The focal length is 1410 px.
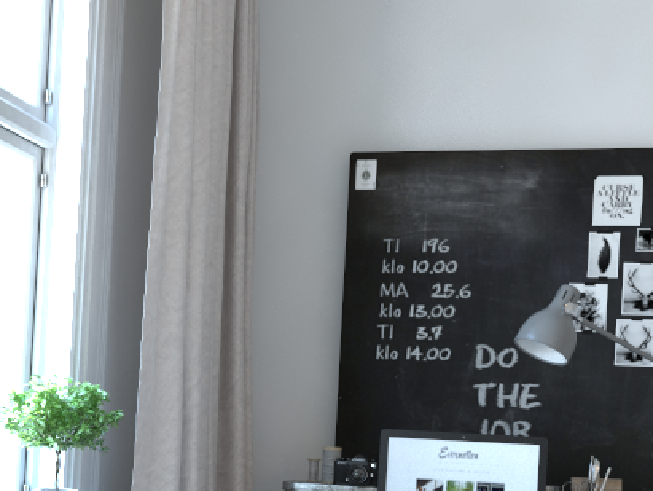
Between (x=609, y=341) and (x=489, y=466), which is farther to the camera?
(x=609, y=341)

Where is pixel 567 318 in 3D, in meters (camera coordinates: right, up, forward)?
(0.62, -0.19, 3.75)

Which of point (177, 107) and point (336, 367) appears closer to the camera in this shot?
point (177, 107)

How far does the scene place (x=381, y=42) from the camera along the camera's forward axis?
448 cm

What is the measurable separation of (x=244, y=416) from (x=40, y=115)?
1.06 meters

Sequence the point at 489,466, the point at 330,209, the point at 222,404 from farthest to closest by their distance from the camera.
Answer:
the point at 330,209 > the point at 222,404 > the point at 489,466

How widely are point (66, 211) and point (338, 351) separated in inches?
42.9

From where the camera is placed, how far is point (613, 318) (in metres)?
4.16

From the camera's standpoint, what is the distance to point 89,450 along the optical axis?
3.68 m

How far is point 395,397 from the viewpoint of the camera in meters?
4.25

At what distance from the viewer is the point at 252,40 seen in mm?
4416

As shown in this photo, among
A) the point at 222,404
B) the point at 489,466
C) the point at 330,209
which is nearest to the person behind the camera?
the point at 489,466

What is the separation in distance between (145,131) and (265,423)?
3.19 ft

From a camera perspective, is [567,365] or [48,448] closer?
[48,448]

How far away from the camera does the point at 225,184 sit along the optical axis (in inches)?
162

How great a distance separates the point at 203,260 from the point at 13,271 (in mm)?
515

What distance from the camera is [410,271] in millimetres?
4301

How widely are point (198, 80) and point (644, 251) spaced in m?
1.36

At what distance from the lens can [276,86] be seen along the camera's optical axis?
14.9 feet

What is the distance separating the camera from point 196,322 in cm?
373

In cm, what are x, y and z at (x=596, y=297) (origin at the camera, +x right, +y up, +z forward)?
(76, -15, 418)

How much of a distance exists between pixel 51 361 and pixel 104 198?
1.55 ft

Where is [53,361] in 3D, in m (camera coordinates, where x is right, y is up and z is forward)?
(-0.70, -0.29, 3.60)
